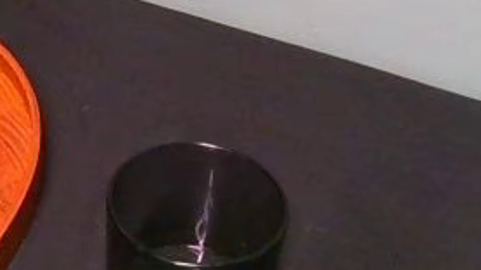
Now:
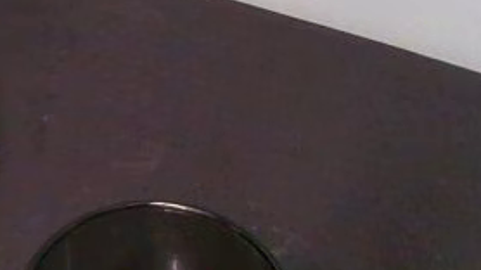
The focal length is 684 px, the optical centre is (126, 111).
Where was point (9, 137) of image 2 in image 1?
[59, 121]
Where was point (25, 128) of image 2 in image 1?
[70, 115]
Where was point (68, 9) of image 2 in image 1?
[93, 29]
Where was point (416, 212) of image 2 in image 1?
[366, 174]
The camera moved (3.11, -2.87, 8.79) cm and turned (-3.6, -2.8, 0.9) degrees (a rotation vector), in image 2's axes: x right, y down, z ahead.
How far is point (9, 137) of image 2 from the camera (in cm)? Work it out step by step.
Match in image 1: (59, 121)
Lens distortion: small
With the camera's turn undone = (59, 121) rotated by (3.6, 2.8, -0.9) degrees = (92, 79)
Disparity in x = 92 - 9 = 83 px
Pixels from centre = 92 - 126 = -34 px
Depth = (focal length * move right - pixels from centre * move ahead) / disparity = (684 * 3.11 - (-34) * 8.79) / 83 = (2127.24 - (-298.86)) / 83 = 2426.1 / 83 = 29.2 cm
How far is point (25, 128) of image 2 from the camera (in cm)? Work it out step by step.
Match in image 1: (70, 115)
Lens distortion: small
With the camera's turn undone = (70, 115) rotated by (3.6, 2.8, -0.9) degrees = (103, 73)
Disparity in x = 103 - 25 = 78 px
Pixels from centre = 103 - 126 = -23 px
Depth = (focal length * move right - pixels from centre * move ahead) / disparity = (684 * 3.11 - (-23) * 8.79) / 78 = (2127.24 - (-202.17)) / 78 = 2329.41 / 78 = 29.9 cm
